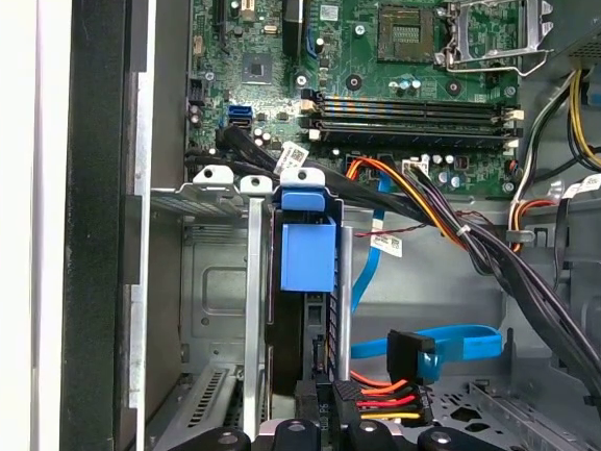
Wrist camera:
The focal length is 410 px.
point column 205, row 339 camera range (centimetres) = 30.6
point column 259, row 354 camera range (centimetres) = 16.4
point column 131, row 79 camera range (centimetres) = 14.9
point column 509, row 199 camera range (centimetres) = 31.8
point column 3, row 10 camera range (centimetres) = 31.9
point column 53, row 385 camera range (centimetres) = 31.0
